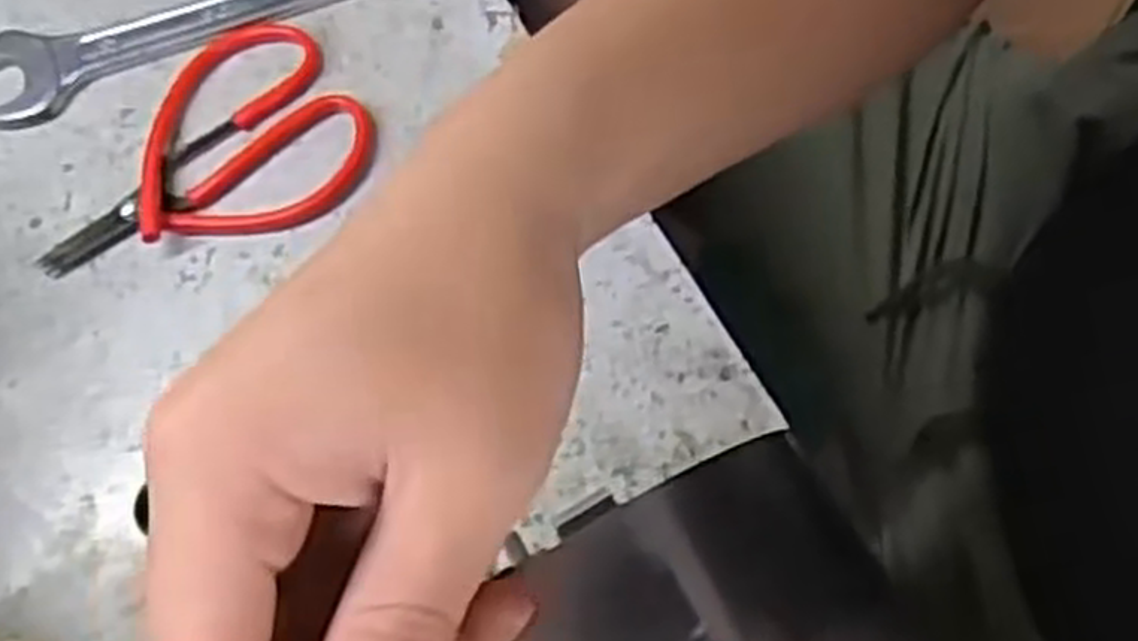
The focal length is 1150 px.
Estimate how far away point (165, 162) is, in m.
0.438
